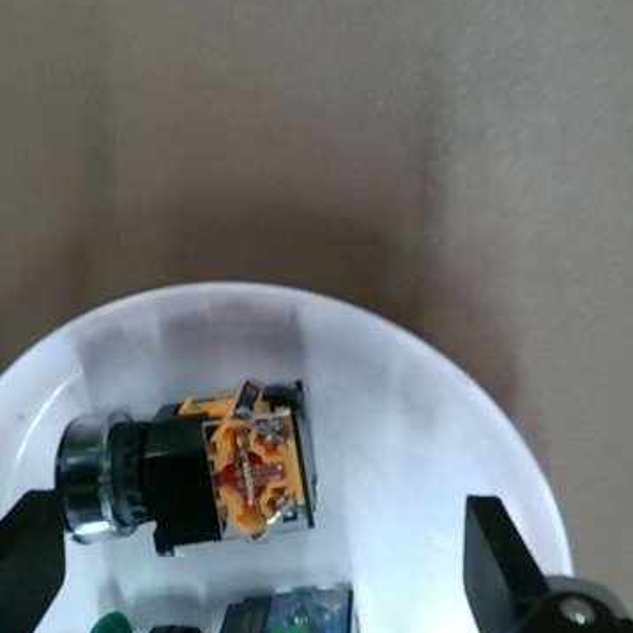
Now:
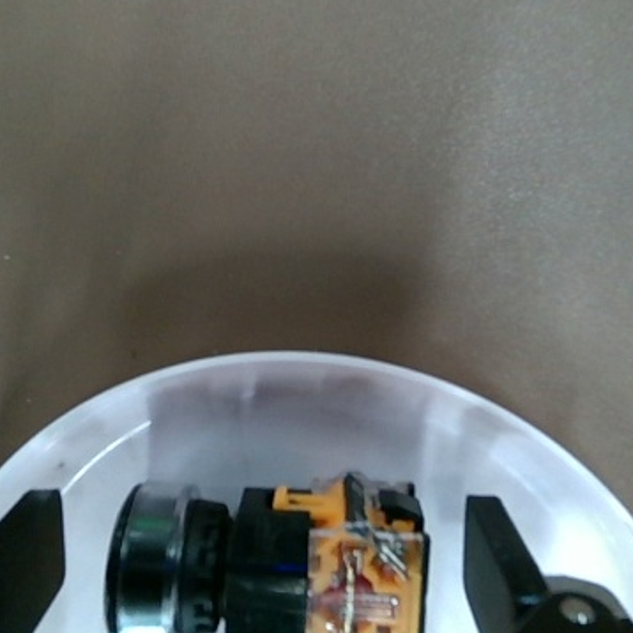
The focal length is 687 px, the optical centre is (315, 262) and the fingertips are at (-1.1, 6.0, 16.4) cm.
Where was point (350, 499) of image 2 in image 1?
[243, 398]
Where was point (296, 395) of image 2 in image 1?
[194, 323]
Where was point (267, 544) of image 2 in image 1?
[176, 442]
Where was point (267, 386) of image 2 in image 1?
[169, 319]
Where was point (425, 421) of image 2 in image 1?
[300, 327]
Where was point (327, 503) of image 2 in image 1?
[223, 403]
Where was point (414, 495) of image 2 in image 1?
[301, 389]
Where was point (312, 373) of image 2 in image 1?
[200, 302]
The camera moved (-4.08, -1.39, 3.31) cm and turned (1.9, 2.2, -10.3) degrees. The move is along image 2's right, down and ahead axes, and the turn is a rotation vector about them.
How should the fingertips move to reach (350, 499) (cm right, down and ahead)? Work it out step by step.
Match in image 1: (243, 398)
Lens distortion: small
With the camera's turn undone = (243, 398) rotated by (-1.9, -2.2, 10.3) degrees = (190, 405)
Shift in x = 190 − 350 = -160 px
Pixels from centre = 190 − 315 = -125 px
Depth = (focal length × move right − pixels from centre × move ahead) / shift = (687 × (-4.08) − (-125) × 3.31) / (-160) = (-2802.96 − (-413.75)) / (-160) = -2389.21 / (-160) = 14.9 cm
Right of the camera = (x − centre x) × depth / focal length = (350 − 315) × 14.9 / 687 = 0.8 cm
Down from the camera = (y − centre y) × depth / focal length = (499 − 262) × 14.9 / 687 = 5.1 cm
Offset = (right, down, depth) − fingertips = (0.8, 5.1, 14.9) − (-1.1, 6.0, 16.4) = (1.9, -0.9, -1.5) cm
Between the fingers? yes
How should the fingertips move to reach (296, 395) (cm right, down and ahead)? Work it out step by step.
Match in image 1: (194, 323)
Lens distortion: small
With the camera's turn undone = (194, 323) rotated by (-1.9, -2.2, 10.3) degrees = (155, 321)
Shift in x = 155 − 296 = -141 px
Pixels from centre = 155 − 315 = -160 px
Depth = (focal length × move right − pixels from centre × move ahead) / shift = (687 × (-4.08) − (-160) × 3.31) / (-141) = (-2802.96 − (-529.6)) / (-141) = -2273.36 / (-141) = 16.1 cm
Right of the camera = (x − centre x) × depth / focal length = (296 − 315) × 16.1 / 687 = -0.4 cm
Down from the camera = (y − centre y) × depth / focal length = (395 − 262) × 16.1 / 687 = 3.1 cm
Offset = (right, down, depth) − fingertips = (-0.4, 3.1, 16.1) − (-1.1, 6.0, 16.4) = (0.7, -2.9, -0.3) cm
Between the fingers? no
